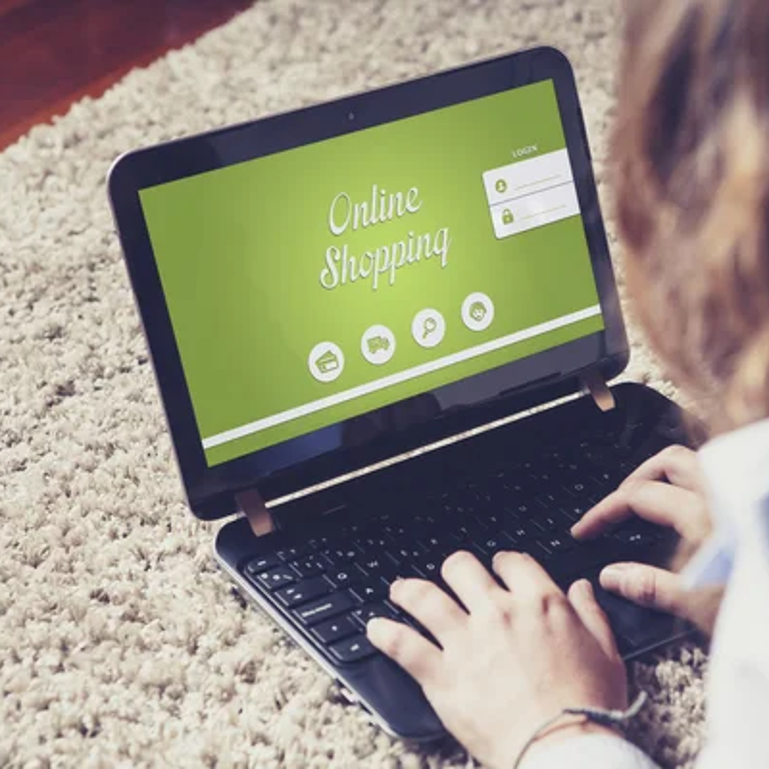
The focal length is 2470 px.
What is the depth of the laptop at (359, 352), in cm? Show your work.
Endpoints: (281, 112), (442, 735)
True size ≈ 33.2 cm
Apparent size = √((442 − 281)² + (735 − 112)²) = 643 px
Depth = focal length × true size ÷ apparent size = 2470 × 33.2 ÷ 643 = 127.5 cm
